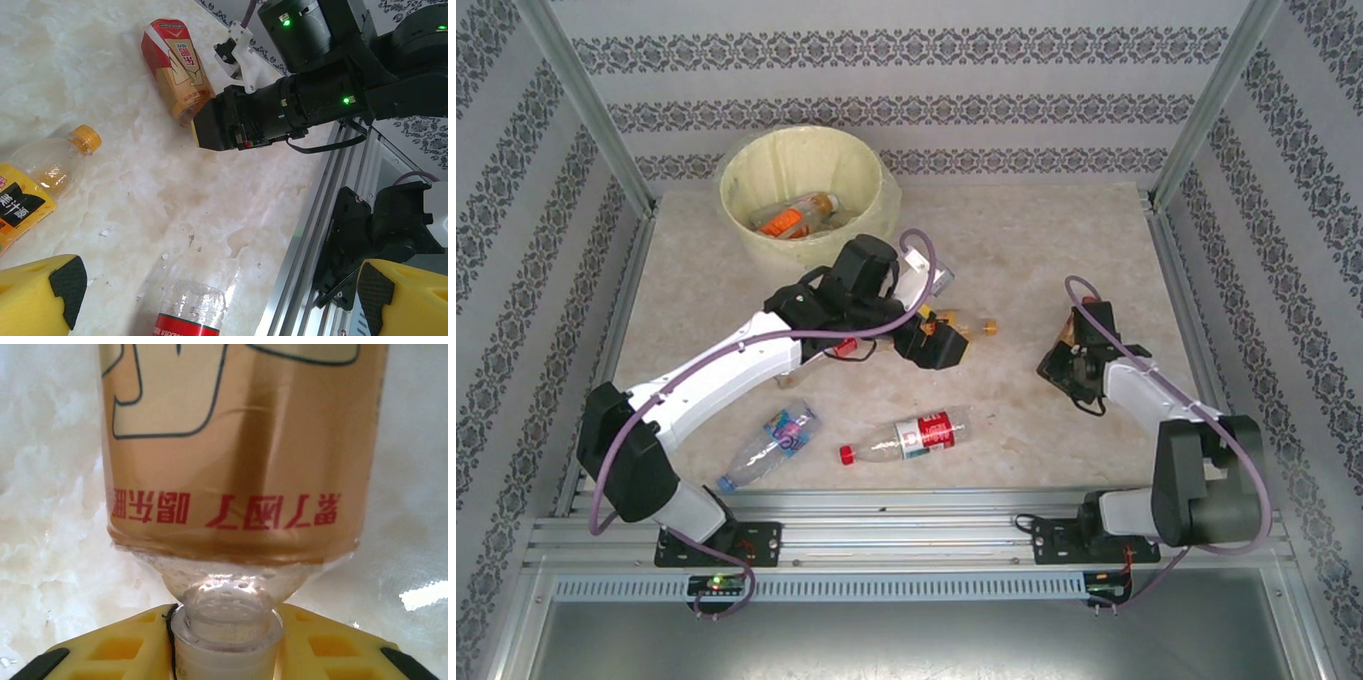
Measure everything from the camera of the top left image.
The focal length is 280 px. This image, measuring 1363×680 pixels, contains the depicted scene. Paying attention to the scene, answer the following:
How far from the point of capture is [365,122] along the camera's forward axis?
24.8 cm

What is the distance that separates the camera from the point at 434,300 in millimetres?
64

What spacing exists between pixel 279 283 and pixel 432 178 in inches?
19.75

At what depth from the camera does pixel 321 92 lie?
0.243 metres

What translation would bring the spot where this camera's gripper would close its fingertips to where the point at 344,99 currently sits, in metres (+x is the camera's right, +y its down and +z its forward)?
(0.107, -0.095, 0.141)

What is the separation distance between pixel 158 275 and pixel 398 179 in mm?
544

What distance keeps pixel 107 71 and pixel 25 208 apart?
0.743ft

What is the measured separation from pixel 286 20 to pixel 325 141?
1.194 ft

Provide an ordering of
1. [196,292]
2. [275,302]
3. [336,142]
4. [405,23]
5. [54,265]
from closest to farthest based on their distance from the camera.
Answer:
[54,265] < [405,23] < [196,292] < [275,302] < [336,142]

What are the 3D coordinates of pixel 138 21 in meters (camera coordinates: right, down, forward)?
(-0.132, -0.241, 0.444)

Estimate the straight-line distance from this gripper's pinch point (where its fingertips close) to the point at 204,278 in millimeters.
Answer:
255

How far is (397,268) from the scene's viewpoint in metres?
0.082

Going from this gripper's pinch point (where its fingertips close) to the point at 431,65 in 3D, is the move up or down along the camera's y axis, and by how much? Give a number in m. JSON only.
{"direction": "up", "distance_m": 0.105}

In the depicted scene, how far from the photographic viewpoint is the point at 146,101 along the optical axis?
39.1cm

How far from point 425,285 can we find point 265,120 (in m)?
0.228

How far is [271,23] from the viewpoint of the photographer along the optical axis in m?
0.215

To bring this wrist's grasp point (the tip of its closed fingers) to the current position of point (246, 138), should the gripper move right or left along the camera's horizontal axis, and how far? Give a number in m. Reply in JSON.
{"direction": "right", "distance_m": 0.027}

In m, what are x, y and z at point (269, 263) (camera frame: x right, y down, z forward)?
(0.069, 0.127, 0.375)

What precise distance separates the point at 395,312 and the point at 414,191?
0.328m

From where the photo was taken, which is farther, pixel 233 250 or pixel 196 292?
pixel 233 250

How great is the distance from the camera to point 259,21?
0.574 m

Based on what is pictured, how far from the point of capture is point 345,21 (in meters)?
0.198

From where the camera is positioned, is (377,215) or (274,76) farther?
(274,76)

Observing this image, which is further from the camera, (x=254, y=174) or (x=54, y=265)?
(x=254, y=174)

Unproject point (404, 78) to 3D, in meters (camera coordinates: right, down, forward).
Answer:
(0.130, -0.064, 0.192)

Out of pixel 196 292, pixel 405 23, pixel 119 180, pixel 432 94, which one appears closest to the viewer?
pixel 432 94

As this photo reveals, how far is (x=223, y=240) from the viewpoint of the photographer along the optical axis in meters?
0.360
